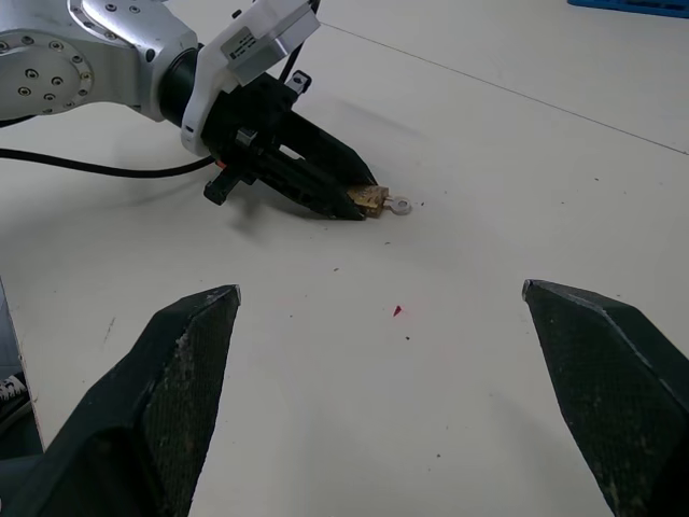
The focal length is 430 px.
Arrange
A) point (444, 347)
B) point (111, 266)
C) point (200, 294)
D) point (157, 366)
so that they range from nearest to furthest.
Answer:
point (157, 366) < point (200, 294) < point (444, 347) < point (111, 266)

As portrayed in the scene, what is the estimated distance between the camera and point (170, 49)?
9.41 inches

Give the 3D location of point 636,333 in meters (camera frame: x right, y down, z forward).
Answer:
(0.048, 0.012, 0.068)

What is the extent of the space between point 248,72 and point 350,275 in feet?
0.38

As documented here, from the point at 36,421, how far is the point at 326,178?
188 mm

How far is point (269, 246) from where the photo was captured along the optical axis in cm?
25.1

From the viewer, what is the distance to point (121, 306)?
9.06 inches

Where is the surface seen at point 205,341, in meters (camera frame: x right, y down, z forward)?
(-0.025, 0.016, 0.079)

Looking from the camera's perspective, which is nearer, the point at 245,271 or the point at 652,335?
the point at 652,335

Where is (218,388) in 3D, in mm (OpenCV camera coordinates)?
(-25, 27, 87)

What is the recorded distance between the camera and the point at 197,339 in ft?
0.25

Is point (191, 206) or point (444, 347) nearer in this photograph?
point (444, 347)

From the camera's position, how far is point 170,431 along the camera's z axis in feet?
0.21

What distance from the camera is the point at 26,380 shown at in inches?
8.02

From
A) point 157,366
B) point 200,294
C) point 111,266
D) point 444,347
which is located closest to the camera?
point 157,366

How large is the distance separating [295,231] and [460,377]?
5.03 inches

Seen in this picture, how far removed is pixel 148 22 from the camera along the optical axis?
0.789ft

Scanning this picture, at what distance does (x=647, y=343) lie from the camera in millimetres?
66

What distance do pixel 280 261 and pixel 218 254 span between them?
3.9 centimetres

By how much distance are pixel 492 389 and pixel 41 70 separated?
0.27 meters

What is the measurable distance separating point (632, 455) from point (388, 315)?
148mm

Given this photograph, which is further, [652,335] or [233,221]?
[233,221]

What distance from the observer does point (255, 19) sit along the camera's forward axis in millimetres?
189
